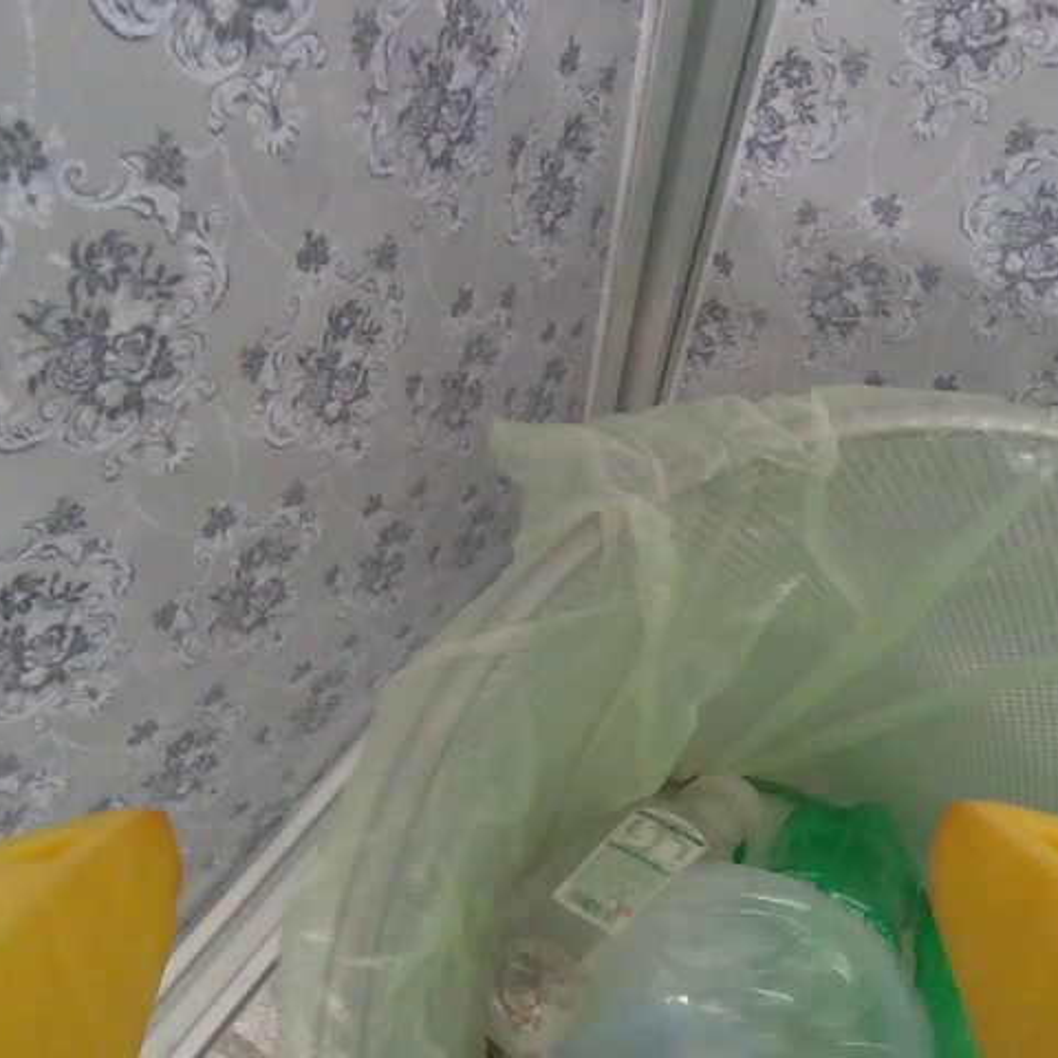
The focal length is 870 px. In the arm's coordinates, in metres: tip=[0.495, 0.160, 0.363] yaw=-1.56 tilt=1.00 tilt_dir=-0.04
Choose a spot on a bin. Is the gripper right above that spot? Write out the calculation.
Bin: at (913, 605)
Going straight down, the gripper lands at: (503, 993)
Offset right in the image: about 0.118 m
Offset up in the image: about 0.097 m
Image right, in the arm's axes = (cos(yaw), sin(yaw)) = (cos(-1.56), sin(-1.56)) = (0.011, -1.000)
Image up, in the arm's axes = (-sin(yaw), cos(yaw)) = (1.000, 0.011)
Move = offset right * image right + offset up * image up = 0.118 * (0.011, -1.000) + 0.097 * (1.000, 0.011) = (0.098, -0.117) m
Goal = tip + move = (0.495, 0.160) + (0.098, -0.117) = (0.593, 0.043) m
Length of the move = sqrt(0.098^2 + (-0.117)^2) = 0.153 m
Lined up (within 0.02 m)? 0.153 >= 0.02, so no
